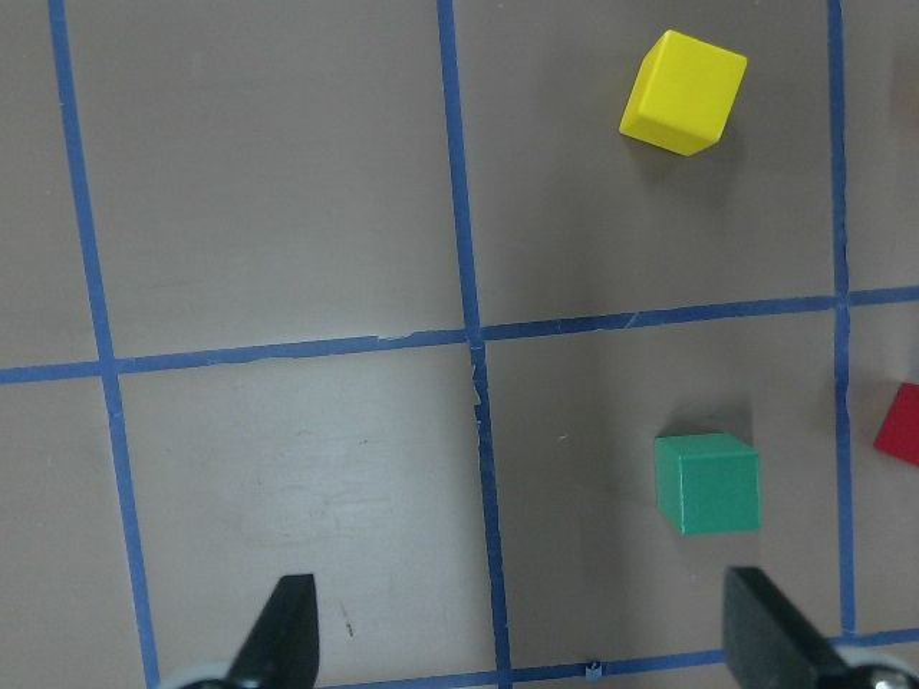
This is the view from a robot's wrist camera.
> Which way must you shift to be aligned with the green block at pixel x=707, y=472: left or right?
right
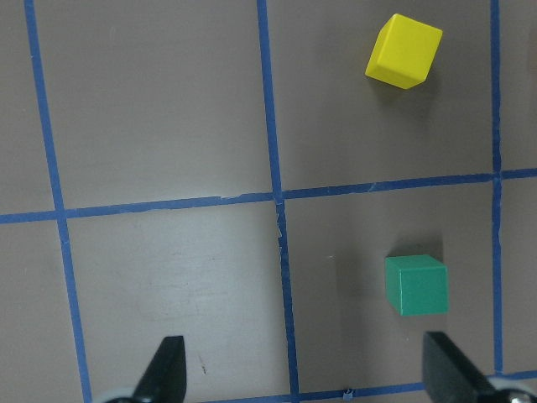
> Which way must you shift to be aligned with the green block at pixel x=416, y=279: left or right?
right
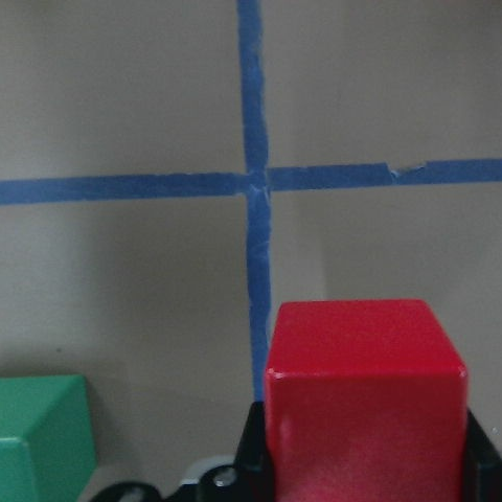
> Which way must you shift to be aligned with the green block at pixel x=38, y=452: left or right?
left
